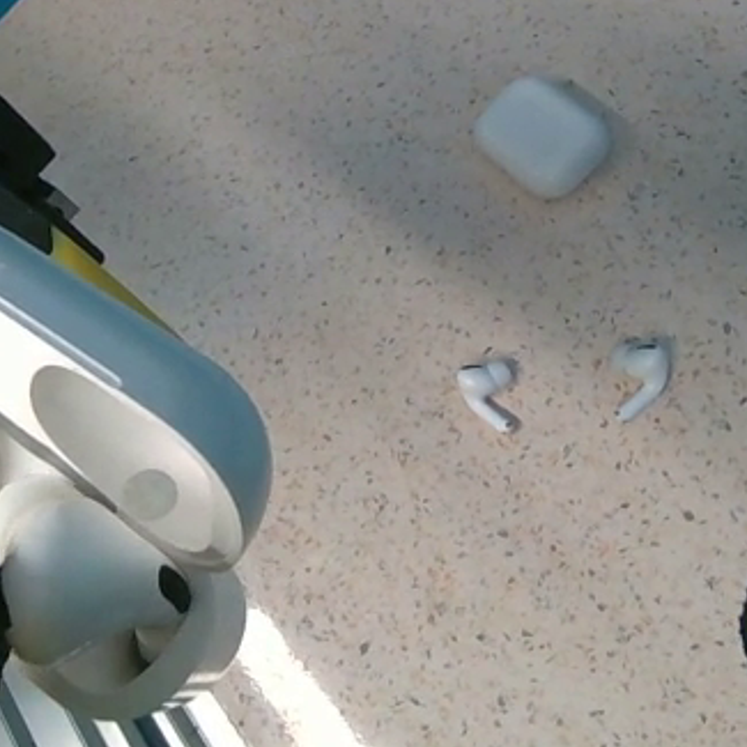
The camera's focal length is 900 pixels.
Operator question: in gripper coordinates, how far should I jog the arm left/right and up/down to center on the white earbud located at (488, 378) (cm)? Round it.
To center the white earbud located at (488, 378) on the tool axis, the gripper moves 5 centimetres right and 14 centimetres down.

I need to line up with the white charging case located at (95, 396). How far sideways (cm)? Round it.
Something like 3 centimetres left.

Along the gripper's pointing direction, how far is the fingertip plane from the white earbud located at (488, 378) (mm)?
The white earbud located at (488, 378) is 244 millimetres ahead.

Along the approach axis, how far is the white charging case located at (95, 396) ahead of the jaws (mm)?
The white charging case located at (95, 396) is 8 millimetres ahead.

